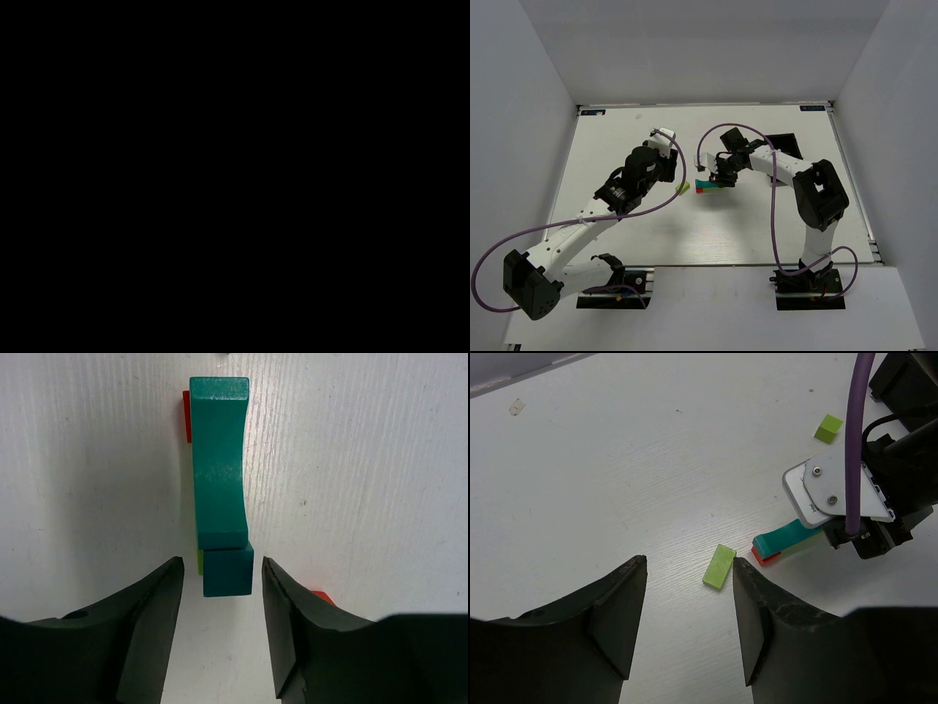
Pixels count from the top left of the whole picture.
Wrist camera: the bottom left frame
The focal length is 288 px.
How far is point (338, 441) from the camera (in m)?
0.180
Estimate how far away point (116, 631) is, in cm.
6.7
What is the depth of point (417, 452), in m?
0.190
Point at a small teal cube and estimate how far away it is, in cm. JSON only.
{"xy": [228, 568], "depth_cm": 14.0}
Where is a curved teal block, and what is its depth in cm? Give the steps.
Position in the image: (220, 463)
Edges: (219, 377), (219, 549)
Size in the image = 549 - 377 = 172 px
Actual size ≈ 7.4 cm
Depth = focal length · actual size / size in the image = 288 · 7.4 / 172 = 12.4 cm
